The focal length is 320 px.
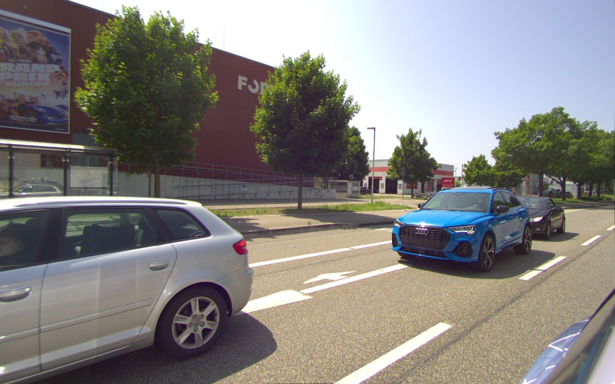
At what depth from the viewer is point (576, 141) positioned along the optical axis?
109ft

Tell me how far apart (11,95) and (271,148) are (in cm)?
1533

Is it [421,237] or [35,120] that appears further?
[35,120]

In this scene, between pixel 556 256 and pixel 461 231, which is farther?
pixel 556 256

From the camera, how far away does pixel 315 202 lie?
79.8 ft

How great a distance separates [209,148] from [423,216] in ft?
74.3

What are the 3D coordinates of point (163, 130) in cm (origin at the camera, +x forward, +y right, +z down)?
(1156, -507, -203)

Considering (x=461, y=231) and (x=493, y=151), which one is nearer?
(x=461, y=231)

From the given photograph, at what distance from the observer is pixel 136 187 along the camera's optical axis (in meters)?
21.2

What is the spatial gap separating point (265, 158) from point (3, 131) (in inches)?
603

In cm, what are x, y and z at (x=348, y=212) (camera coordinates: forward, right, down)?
(1757, 247, 128)

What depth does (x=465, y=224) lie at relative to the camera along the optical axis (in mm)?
5906

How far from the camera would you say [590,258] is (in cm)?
705

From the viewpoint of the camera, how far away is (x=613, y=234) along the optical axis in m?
11.4

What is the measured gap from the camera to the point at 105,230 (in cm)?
309

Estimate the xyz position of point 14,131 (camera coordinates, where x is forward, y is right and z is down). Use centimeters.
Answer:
(1853, -1683, -319)

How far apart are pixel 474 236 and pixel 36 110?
2389 cm

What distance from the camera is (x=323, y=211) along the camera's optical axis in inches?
683

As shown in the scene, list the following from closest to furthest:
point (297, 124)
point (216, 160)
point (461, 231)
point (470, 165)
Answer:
point (461, 231), point (297, 124), point (216, 160), point (470, 165)

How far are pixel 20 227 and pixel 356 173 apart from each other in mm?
40101

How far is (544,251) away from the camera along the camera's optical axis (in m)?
7.93

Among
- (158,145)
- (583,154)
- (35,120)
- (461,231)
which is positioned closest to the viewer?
(461,231)

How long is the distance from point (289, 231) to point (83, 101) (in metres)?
8.64
